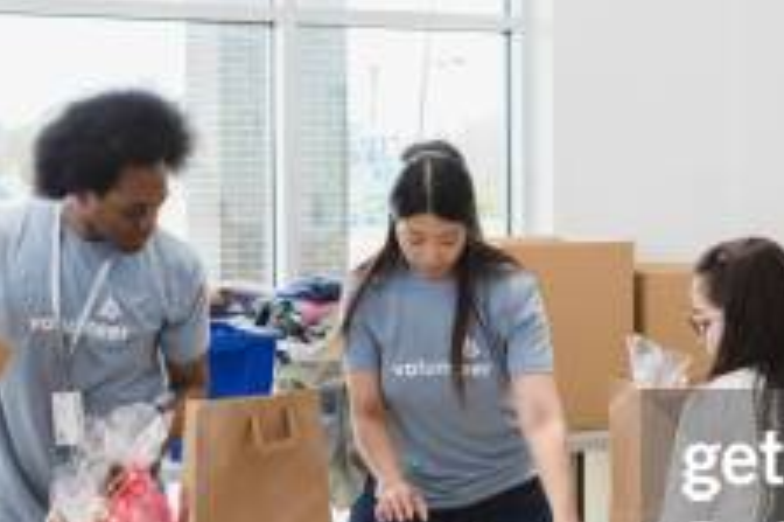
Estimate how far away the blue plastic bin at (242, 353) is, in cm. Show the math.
Edges: (237, 321), (237, 397)
True size ≈ 22.0 cm
Size in the image = 397 - 321 = 76 px
Focal length ≈ 1710 px
Depth = focal length × true size / size in the image = 1710 × 22.0 / 76 = 495.0 cm
